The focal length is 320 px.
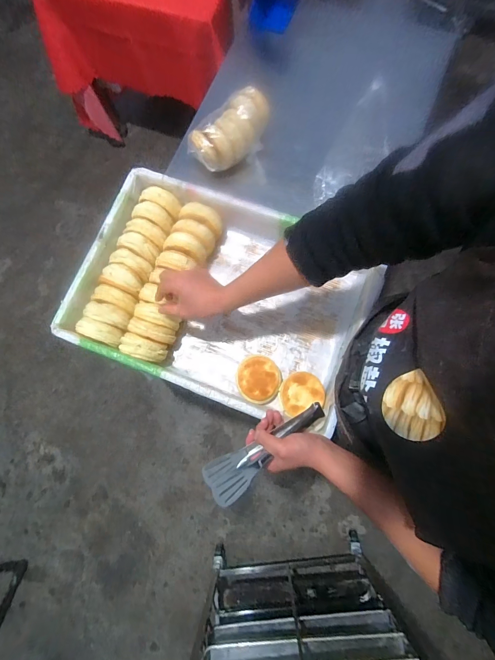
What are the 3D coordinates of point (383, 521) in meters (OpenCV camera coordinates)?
(0.183, 0.257, 0.428)

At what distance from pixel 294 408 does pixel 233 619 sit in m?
0.95

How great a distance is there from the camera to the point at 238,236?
2.567ft

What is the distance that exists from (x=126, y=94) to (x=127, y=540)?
2.06 meters

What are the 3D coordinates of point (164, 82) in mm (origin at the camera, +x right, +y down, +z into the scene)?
(-353, -1049, 1348)

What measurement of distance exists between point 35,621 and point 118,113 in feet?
7.58

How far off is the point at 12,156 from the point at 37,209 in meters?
0.32

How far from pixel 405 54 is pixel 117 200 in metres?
0.99

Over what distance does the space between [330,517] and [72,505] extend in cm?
112.6

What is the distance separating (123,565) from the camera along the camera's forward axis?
1.32 meters

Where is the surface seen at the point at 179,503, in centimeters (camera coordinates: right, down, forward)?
(-30.1, 77.5, 142.0)

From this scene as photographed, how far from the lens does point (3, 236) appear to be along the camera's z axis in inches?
71.43

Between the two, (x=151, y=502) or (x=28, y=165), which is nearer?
(x=151, y=502)

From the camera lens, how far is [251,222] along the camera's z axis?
2.351 feet

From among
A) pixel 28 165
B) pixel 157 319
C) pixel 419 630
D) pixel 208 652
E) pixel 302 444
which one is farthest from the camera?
pixel 28 165

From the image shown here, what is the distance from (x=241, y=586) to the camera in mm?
1228

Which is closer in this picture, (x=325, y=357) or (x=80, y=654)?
(x=325, y=357)

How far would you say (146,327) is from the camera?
2.176 feet

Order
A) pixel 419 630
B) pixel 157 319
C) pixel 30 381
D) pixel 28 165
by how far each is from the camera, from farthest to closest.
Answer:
pixel 28 165
pixel 30 381
pixel 419 630
pixel 157 319

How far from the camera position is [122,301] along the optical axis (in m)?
0.69

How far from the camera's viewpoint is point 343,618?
1022 millimetres

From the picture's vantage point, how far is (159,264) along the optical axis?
0.70 meters

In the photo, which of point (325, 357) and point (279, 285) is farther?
point (325, 357)
